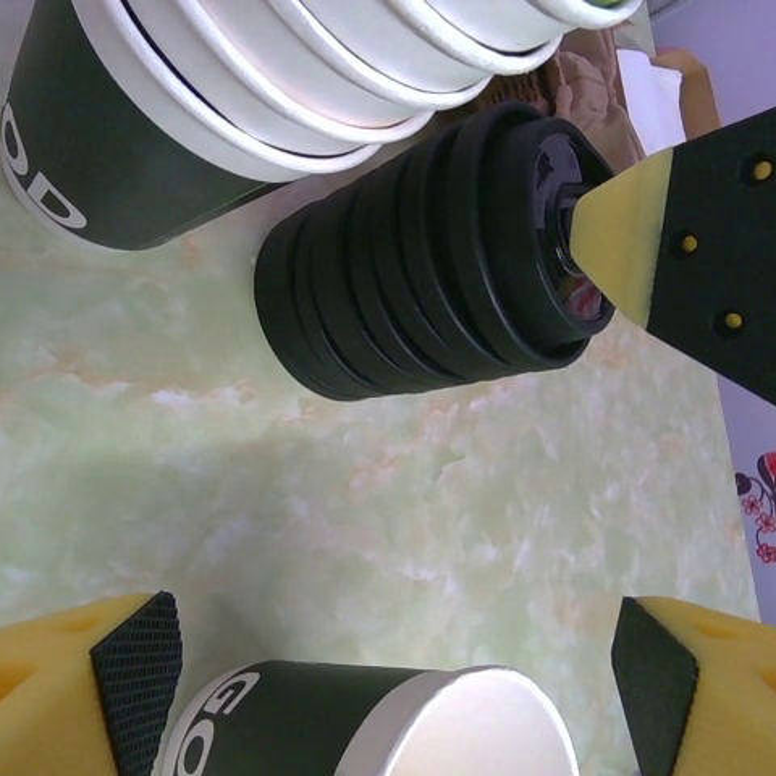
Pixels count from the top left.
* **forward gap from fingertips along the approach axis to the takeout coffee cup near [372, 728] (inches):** 0.9
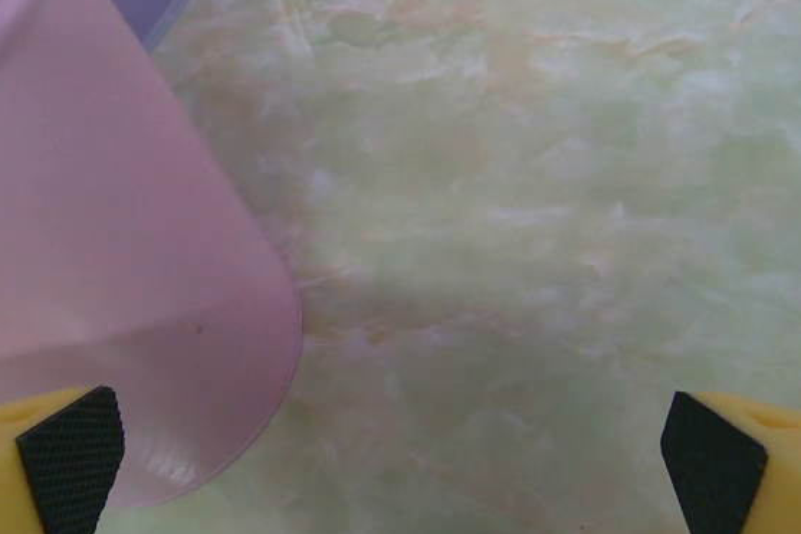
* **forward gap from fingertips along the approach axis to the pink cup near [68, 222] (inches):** 0.7
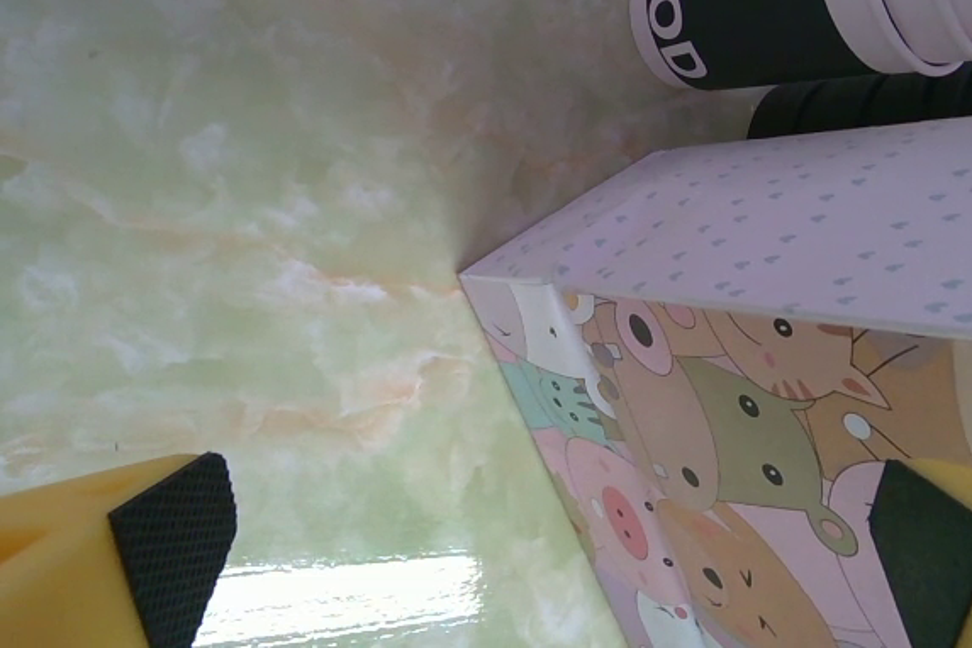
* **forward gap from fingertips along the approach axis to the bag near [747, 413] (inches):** 1.9
